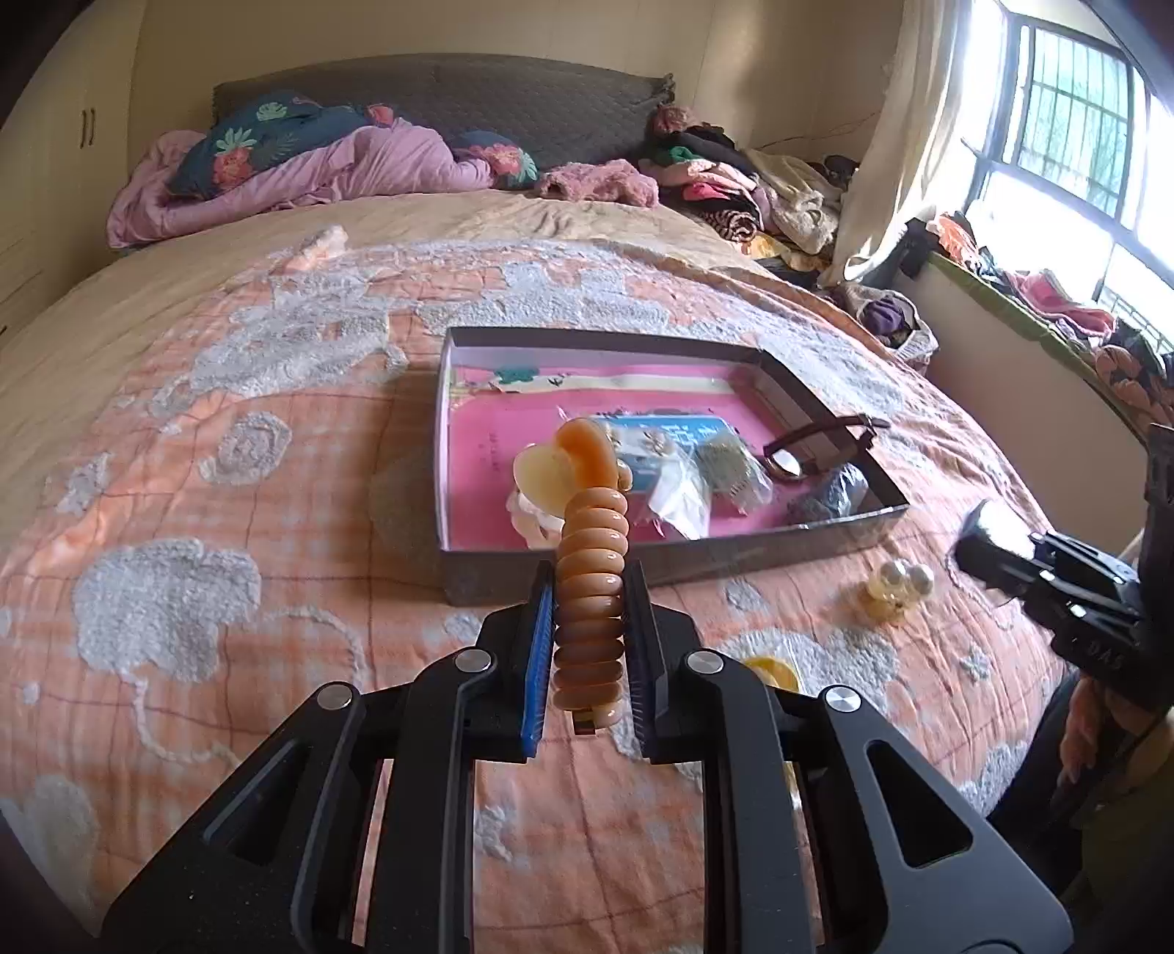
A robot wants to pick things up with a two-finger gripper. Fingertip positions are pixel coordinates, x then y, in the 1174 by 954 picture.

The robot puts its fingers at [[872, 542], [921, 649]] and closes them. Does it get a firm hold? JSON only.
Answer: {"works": false, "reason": "blocked"}

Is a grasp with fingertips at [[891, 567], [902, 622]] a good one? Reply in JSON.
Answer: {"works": true}

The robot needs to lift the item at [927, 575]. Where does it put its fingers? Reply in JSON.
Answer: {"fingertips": [[846, 581], [938, 601]]}

